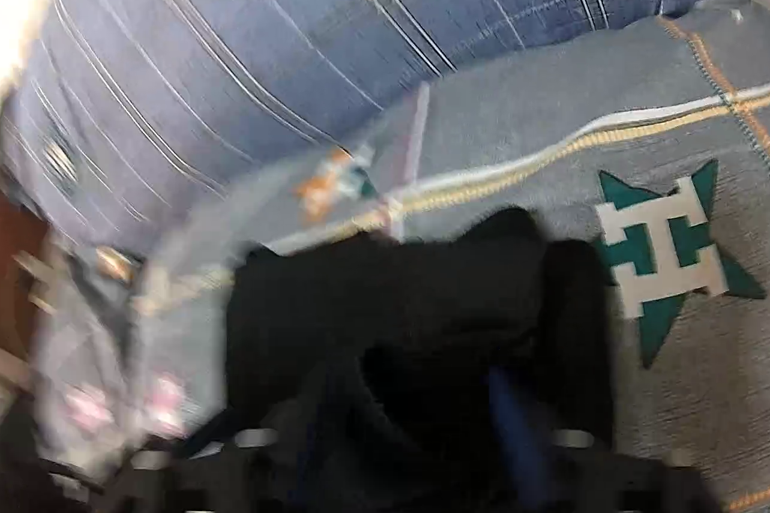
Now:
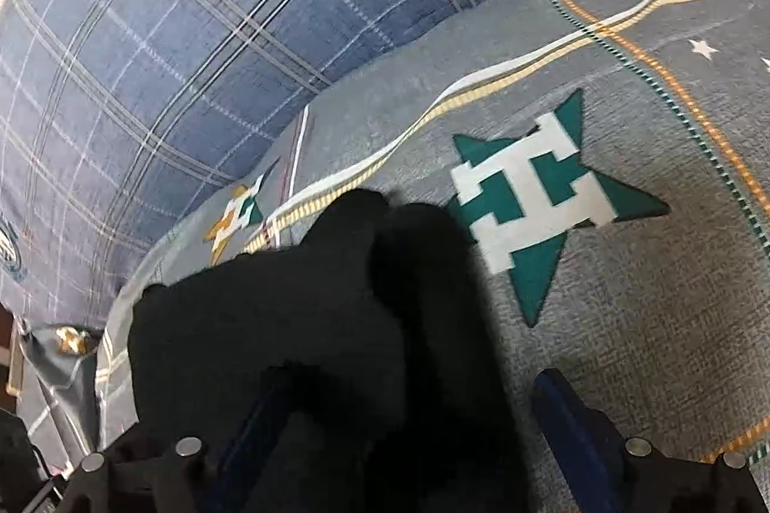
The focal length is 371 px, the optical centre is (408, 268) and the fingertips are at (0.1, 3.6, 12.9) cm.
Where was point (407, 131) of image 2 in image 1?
[551, 150]
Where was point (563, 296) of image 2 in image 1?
[673, 349]
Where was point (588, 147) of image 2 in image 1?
[715, 221]
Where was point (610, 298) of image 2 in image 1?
[706, 359]
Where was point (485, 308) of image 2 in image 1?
[613, 346]
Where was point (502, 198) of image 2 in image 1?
[642, 250]
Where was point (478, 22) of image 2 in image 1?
[618, 52]
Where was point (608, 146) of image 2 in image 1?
[731, 224]
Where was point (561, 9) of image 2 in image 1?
[701, 66]
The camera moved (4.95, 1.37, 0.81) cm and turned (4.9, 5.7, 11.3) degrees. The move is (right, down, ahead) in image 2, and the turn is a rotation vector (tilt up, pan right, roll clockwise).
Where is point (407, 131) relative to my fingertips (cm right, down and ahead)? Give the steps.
Match in image 1: (551, 150)
Lens distortion: too large to triangulate
Depth by eye: about 19.8 cm
Right of the camera: about 0.0 cm
Down from the camera: about -7.7 cm
Offset = (right, down, depth) - fingertips = (0.0, -7.7, 19.8) - (0.1, 3.6, 12.9) = (-0.1, -11.3, 6.9) cm
Between the fingers? no
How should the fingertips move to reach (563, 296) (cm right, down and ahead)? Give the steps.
Match in image 1: (673, 349)
Lens distortion: too large to triangulate
Depth by eye: about 12.5 cm
Right of the camera: about 5.6 cm
Down from the camera: about 1.0 cm
Offset = (right, down, depth) - fingertips = (5.6, 1.0, 12.5) - (0.1, 3.6, 12.9) = (5.5, -2.6, -0.4) cm
Between the fingers? no
